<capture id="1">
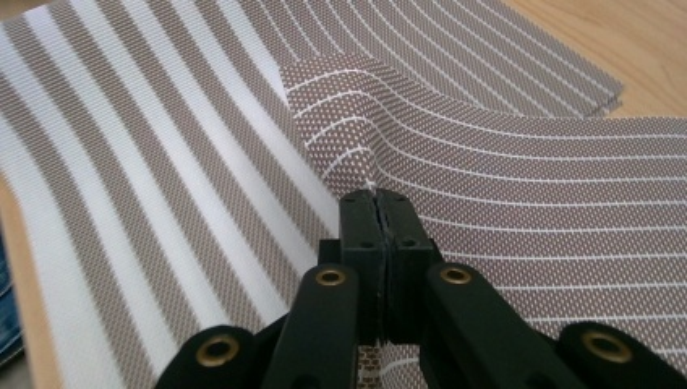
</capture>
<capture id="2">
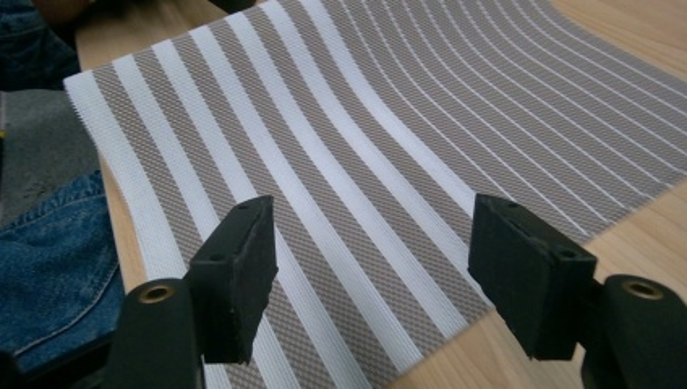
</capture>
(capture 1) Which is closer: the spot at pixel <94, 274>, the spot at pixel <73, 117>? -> the spot at pixel <94, 274>
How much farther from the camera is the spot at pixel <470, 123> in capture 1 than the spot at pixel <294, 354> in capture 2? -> 4.8 cm
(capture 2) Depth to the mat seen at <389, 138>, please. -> 19.6 cm
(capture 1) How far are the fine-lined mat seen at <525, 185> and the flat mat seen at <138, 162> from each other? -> 19.9 cm
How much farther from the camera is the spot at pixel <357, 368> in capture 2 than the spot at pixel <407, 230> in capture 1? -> 5.0 cm
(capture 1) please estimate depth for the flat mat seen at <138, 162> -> 18.3 cm
